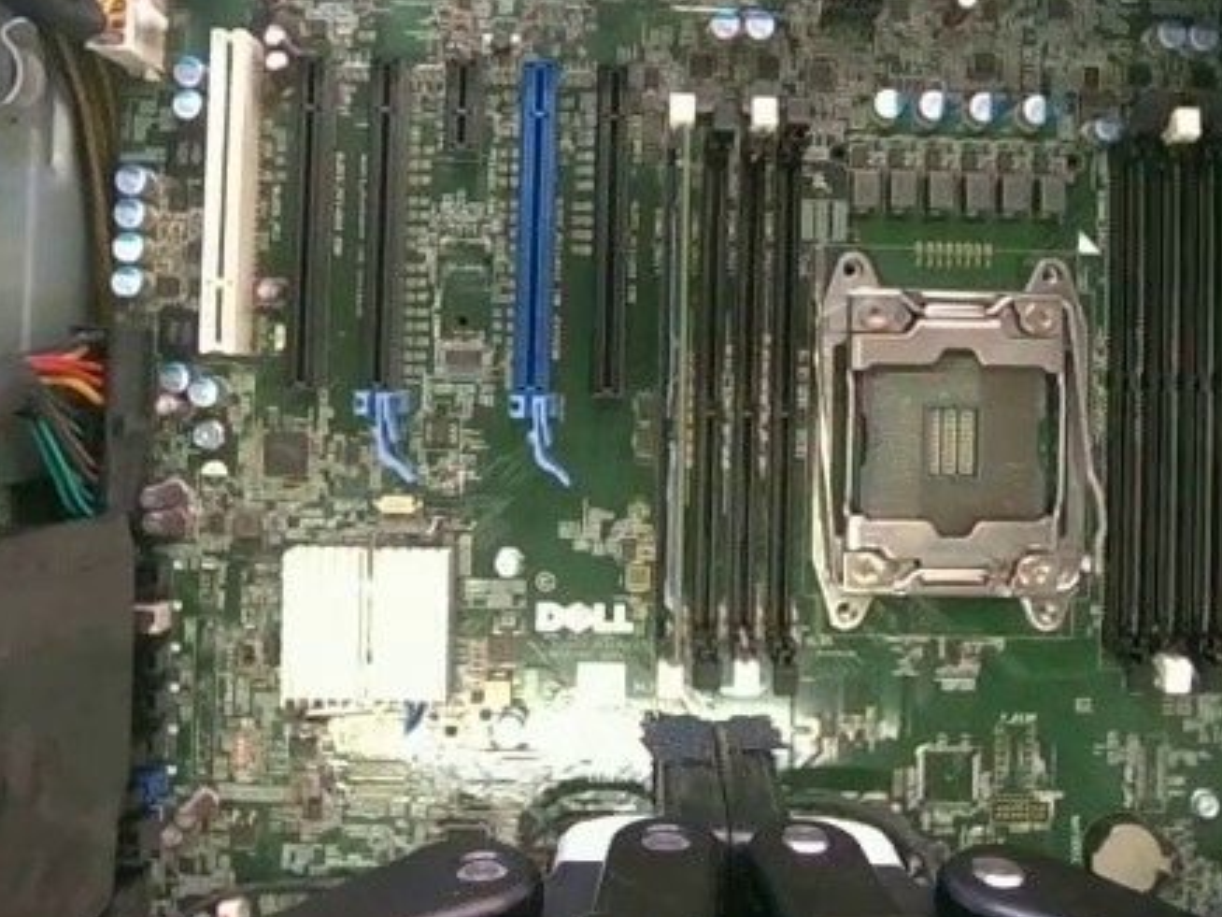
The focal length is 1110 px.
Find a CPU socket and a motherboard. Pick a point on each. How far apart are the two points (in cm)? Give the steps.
CPU socket: pixel (954, 455), depth ≈ 30.8 cm
Motherboard: pixel (654, 312), depth ≈ 30.9 cm
Offset across the image ≈ 9.3 cm
Depth offset = 30.9 − 30.8 = 0.1 cm
Distance = √(offset across the image² + depth offset²) = √(9.3² + 0.1²) = 9.3 cm
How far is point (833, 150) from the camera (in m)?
0.312
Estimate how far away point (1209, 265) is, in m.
0.313
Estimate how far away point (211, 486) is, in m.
0.305
